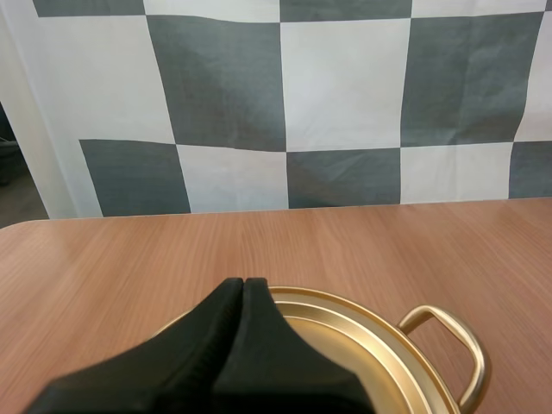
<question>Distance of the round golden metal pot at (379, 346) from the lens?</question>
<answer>6.7 inches.</answer>
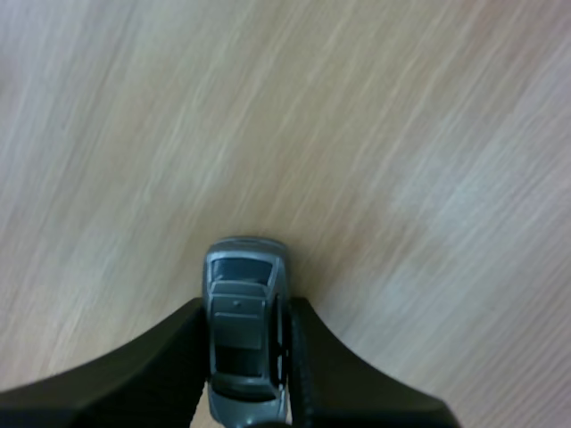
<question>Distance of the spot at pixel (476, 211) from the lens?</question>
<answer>4.4 inches.</answer>
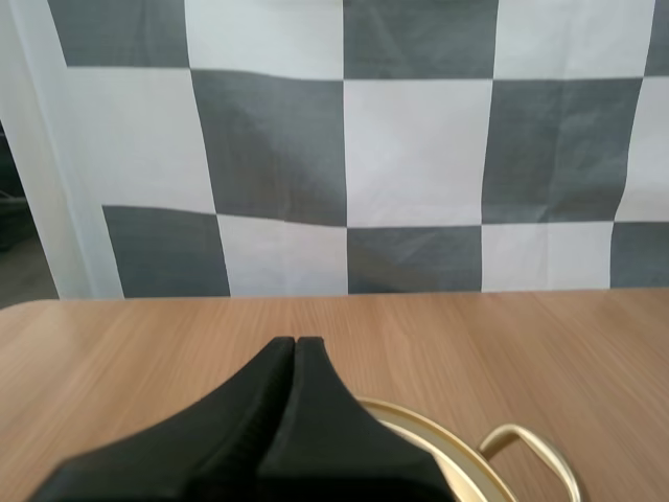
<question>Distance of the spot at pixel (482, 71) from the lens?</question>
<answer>16.6 inches.</answer>
